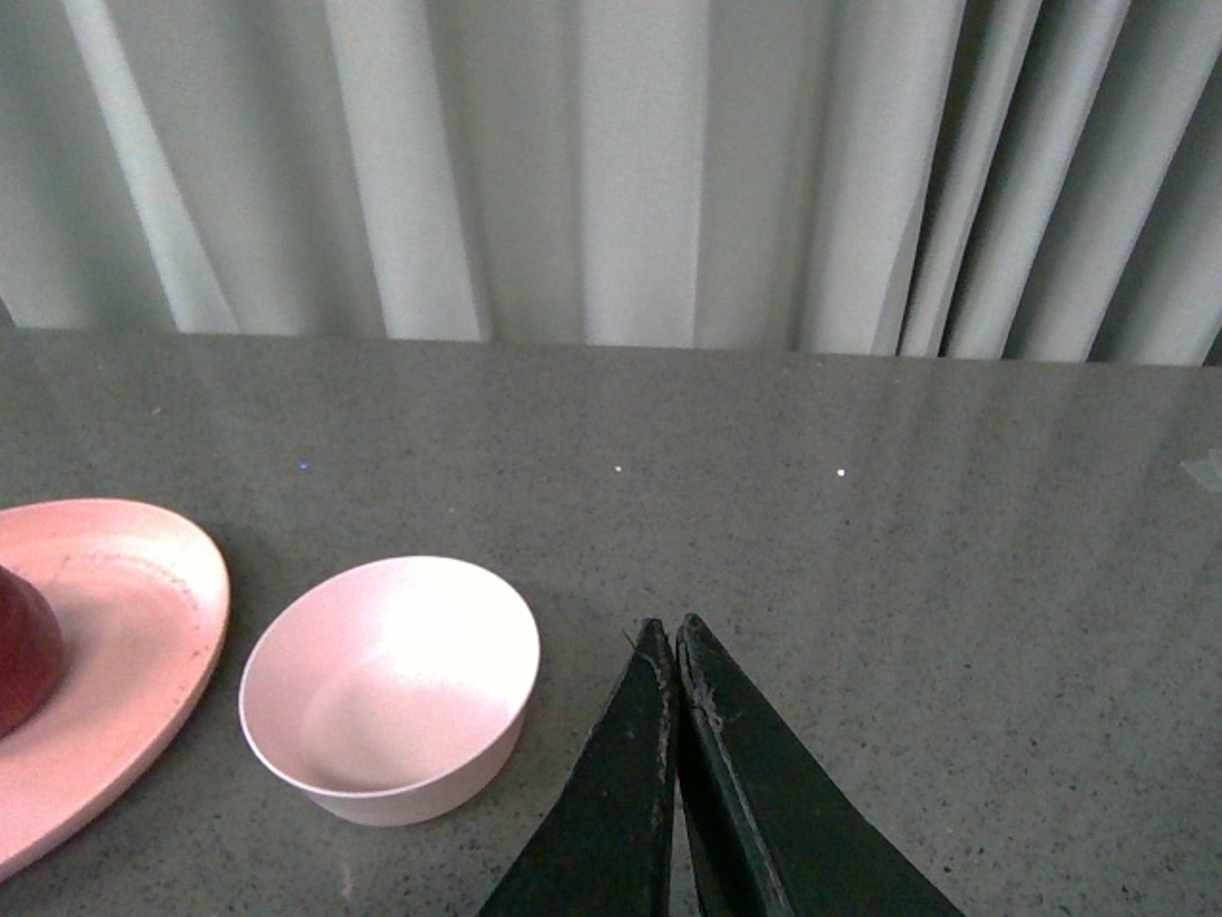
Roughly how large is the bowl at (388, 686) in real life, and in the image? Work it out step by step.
Physical span ≈ 12.3 cm
Edges: (328, 808), (452, 560)
Span in pixels = √((452 - 328)² + (808 - 560)²) = 277 px
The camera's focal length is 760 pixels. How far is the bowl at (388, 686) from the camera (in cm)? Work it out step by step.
Depth = focal length × physical span / span in pixels = 760 × 12.3 / 277 = 33.7 cm
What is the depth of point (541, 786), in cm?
31.5
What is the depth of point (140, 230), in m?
0.636
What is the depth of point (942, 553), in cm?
43.7
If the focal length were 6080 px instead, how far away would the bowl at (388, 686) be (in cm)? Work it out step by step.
Depth = focal length × physical span / span in pixels = 6080 × 12.3 / 277 = 270.0 cm
